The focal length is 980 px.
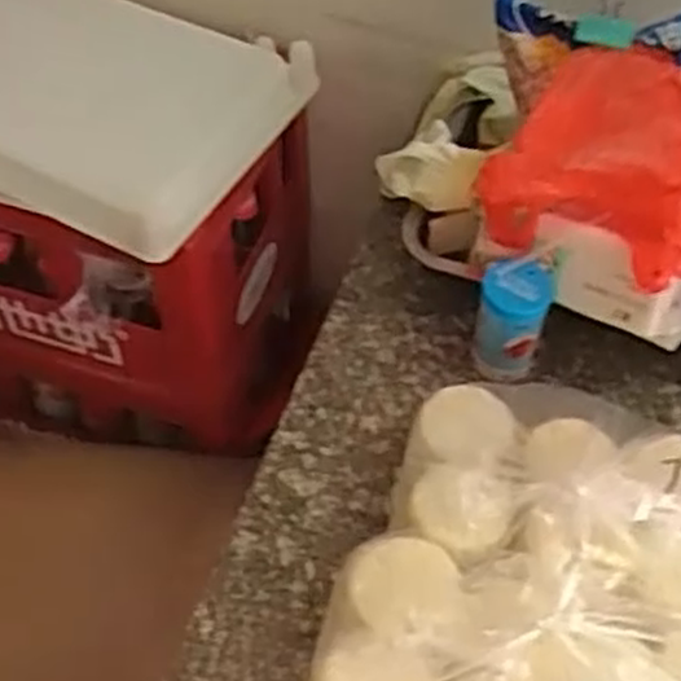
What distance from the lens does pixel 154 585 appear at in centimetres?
97.0

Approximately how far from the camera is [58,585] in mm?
986

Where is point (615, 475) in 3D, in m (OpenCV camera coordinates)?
(0.164, 0.081, 0.578)

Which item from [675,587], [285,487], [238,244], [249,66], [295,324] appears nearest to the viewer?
[675,587]

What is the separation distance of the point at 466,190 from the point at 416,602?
0.338 metres

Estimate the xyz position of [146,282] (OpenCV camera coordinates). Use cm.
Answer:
(-18.7, -5.6, 96.2)

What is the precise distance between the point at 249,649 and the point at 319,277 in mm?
602

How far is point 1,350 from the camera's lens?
1.052m

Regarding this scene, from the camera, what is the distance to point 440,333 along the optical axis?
77.3cm

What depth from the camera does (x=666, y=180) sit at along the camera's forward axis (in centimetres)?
66.5

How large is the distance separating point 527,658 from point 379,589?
0.302 ft

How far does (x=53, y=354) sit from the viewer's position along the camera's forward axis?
103.7 cm

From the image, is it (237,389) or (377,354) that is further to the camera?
(237,389)

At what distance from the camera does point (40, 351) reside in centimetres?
103.6

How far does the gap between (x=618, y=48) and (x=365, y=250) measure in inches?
9.73

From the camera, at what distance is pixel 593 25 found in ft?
2.354

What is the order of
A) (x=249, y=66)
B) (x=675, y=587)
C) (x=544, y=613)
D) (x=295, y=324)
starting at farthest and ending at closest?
(x=295, y=324) > (x=249, y=66) > (x=675, y=587) > (x=544, y=613)

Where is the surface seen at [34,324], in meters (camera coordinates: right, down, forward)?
(-0.308, -0.016, 1.004)

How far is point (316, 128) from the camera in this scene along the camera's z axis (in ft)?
3.396

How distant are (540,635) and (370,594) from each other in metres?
0.099

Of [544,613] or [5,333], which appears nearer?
[544,613]

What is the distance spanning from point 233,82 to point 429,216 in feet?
0.789

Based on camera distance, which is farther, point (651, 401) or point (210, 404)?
point (210, 404)
